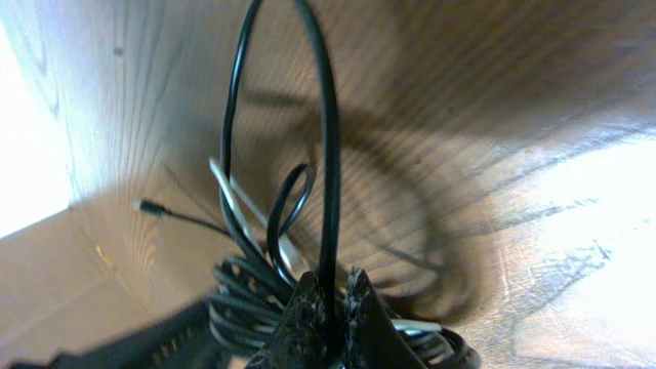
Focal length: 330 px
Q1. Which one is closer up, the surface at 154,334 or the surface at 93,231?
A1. the surface at 154,334

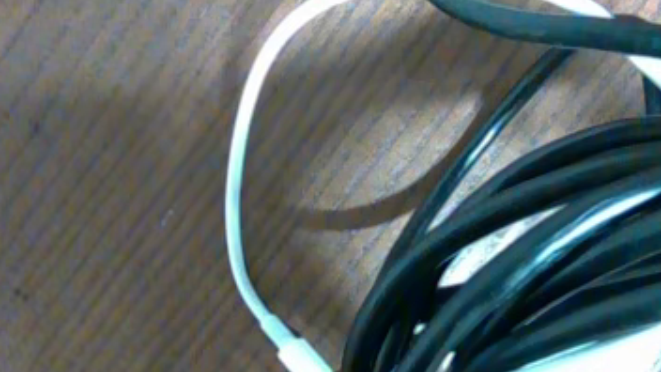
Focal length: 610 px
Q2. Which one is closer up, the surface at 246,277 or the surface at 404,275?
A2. the surface at 404,275

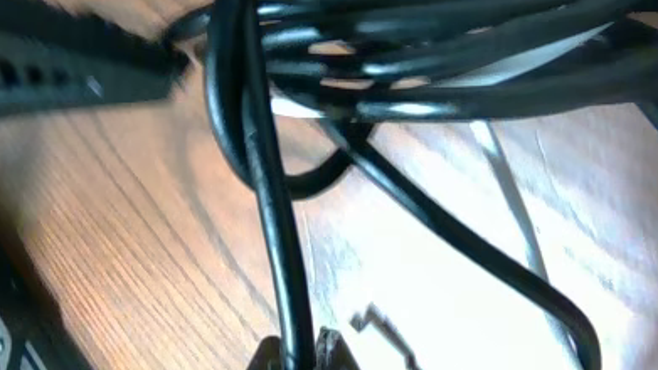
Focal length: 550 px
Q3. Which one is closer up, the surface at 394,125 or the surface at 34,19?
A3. the surface at 34,19

